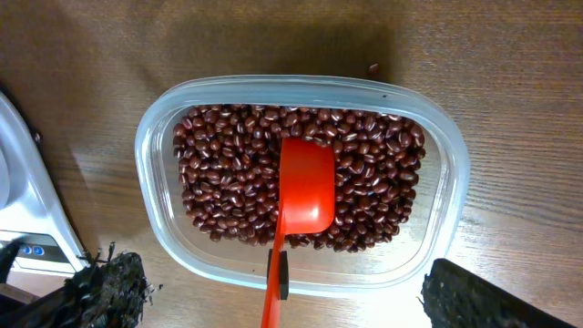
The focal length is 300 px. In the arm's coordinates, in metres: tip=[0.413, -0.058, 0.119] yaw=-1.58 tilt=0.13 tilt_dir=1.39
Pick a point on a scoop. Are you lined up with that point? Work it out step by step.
Scoop: at (306, 162)
Going straight down, the gripper lands at: (305, 185)
Offset right in the image ≈ 0.000 m
Offset up in the image ≈ 0.009 m
Image right, in the arm's axes = (cos(yaw), sin(yaw)) = (cos(-1.58), sin(-1.58)) = (-0.009, -1.000)
Image up, in the arm's axes = (-sin(yaw), cos(yaw)) = (1.000, -0.009)
Move = offset right × image right + offset up × image up = 0.000 × (-0.009, -1.000) + 0.009 × (1.000, -0.009) = (0.009, 0.000) m
New position = tip + move = (0.413, -0.058) + (0.009, 0.000) = (0.422, -0.058) m
Length of the move = √(0.009² + 0.000²) = 0.009 m
Lined up (within 0.02 m)? 0.009 < 0.02, so yes
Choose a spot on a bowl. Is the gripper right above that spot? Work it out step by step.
Bowl: at (339, 281)
Going straight down, the gripper lands at: (305, 185)
Offset right in the image ≈ 0.022 m
Offset up in the image ≈ -0.060 m
Image right, in the arm's axes = (cos(yaw), sin(yaw)) = (cos(-1.58), sin(-1.58)) = (-0.009, -1.000)
Image up, in the arm's axes = (-sin(yaw), cos(yaw)) = (1.000, -0.009)
Move = offset right × image right + offset up × image up = 0.022 × (-0.009, -1.000) + (-0.060) × (1.000, -0.009) = (-0.060, -0.021) m
New position = tip + move = (0.413, -0.058) + (-0.060, -0.021) = (0.353, -0.079) m
Length of the move = √((-0.060)² + (-0.021)²) = 0.064 m
Lined up (within 0.02 m)? 0.064 ≥ 0.02, so no
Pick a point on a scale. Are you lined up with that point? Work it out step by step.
Scale: at (33, 218)
Going straight down, the gripper lands at: (305, 185)
Offset right in the image ≈ -0.240 m
Offset up in the image ≈ -0.077 m
Image right, in the arm's axes = (cos(yaw), sin(yaw)) = (cos(-1.58), sin(-1.58)) = (-0.009, -1.000)
Image up, in the arm's axes = (-sin(yaw), cos(yaw)) = (1.000, -0.009)
Move = offset right × image right + offset up × image up = -0.240 × (-0.009, -1.000) + (-0.077) × (1.000, -0.009) = (-0.075, 0.241) m
New position = tip + move = (0.413, -0.058) + (-0.075, 0.241) = (0.338, 0.183) m
Length of the move = √((-0.075)² + 0.241²) = 0.252 m
Lined up (within 0.02 m)? 0.252 ≥ 0.02, so no
